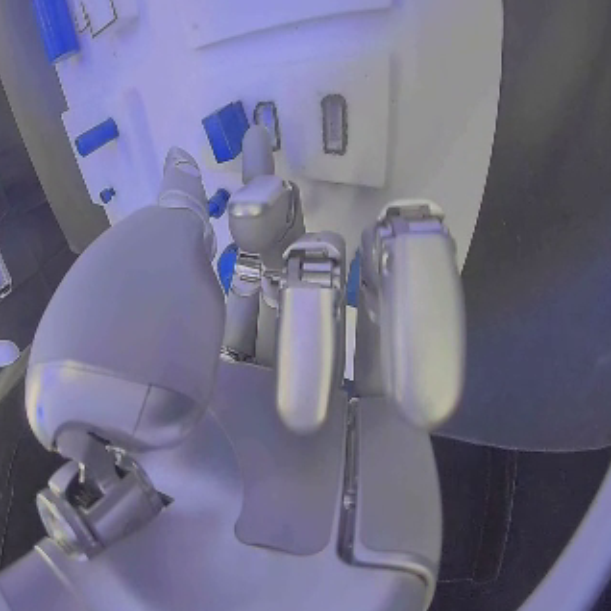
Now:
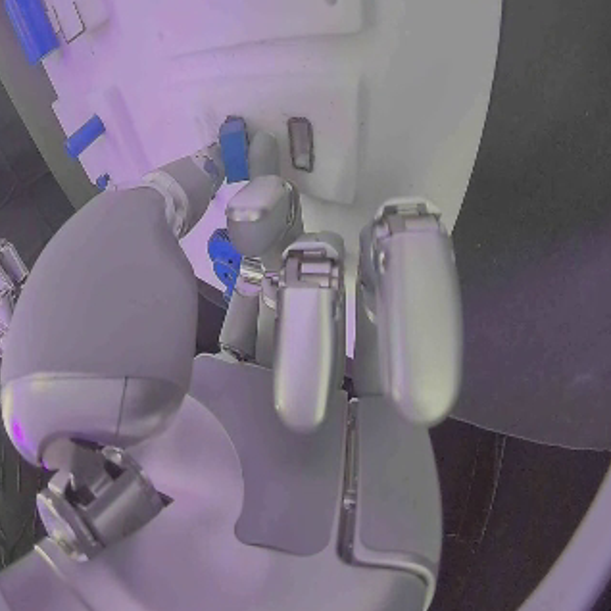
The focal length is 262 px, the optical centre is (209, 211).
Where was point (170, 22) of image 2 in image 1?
[207, 9]
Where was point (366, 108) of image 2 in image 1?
[395, 84]
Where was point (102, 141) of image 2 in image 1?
[114, 146]
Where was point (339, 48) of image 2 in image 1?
[370, 28]
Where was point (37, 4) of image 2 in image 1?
[63, 3]
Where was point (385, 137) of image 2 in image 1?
[413, 112]
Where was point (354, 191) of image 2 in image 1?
[385, 171]
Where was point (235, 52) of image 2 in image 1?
[270, 38]
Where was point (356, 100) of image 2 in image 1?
[387, 73]
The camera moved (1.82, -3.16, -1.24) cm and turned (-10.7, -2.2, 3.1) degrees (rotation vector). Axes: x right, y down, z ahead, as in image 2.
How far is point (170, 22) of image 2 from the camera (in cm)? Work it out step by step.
Match in image 1: (207, 9)
Lens distortion: too large to triangulate
Depth by eye ≈ 12.0 cm
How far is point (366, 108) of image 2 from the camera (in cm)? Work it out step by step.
Match in image 1: (395, 84)
Lens distortion: too large to triangulate
Depth by eye ≈ 9.2 cm
